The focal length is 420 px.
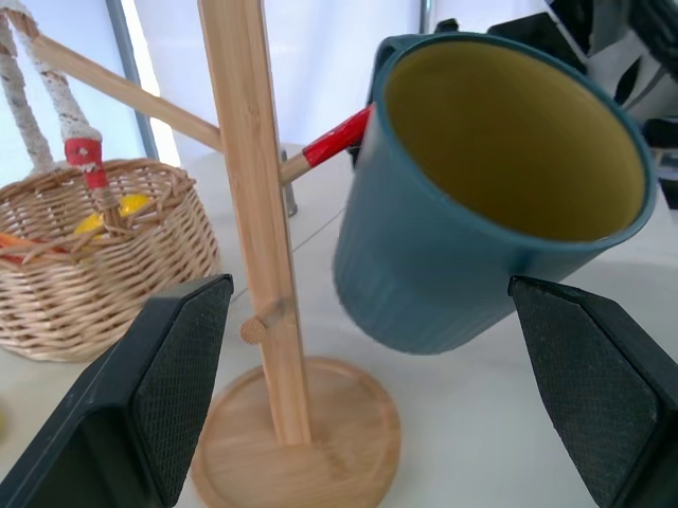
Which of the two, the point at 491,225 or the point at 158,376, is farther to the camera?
the point at 491,225

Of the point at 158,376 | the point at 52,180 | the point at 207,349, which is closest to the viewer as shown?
the point at 158,376

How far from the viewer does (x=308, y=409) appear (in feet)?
0.768

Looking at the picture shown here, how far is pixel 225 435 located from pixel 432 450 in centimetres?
12.7

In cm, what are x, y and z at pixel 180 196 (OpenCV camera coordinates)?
(-13.1, -4.9, 34.6)

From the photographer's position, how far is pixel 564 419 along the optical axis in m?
0.078

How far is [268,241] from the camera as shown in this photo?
0.576ft

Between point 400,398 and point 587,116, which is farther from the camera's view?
point 400,398

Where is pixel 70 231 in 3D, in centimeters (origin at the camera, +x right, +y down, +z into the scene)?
(-28.0, -2.5, 43.2)

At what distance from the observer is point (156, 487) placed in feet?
0.211

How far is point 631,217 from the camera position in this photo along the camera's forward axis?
0.108m

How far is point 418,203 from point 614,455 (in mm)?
59

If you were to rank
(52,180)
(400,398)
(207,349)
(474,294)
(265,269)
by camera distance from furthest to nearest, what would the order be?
(52,180) → (400,398) → (265,269) → (474,294) → (207,349)

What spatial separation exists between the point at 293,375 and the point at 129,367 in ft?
0.533

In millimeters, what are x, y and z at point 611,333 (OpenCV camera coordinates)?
(46, 13, 69)

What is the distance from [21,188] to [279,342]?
1.137 ft

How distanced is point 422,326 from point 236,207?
0.086 meters

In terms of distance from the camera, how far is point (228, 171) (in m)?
0.161

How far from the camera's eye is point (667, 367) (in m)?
0.062

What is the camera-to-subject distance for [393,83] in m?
0.114

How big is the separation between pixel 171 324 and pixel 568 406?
7.3 centimetres

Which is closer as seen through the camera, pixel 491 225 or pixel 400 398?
pixel 491 225

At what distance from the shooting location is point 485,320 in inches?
5.18
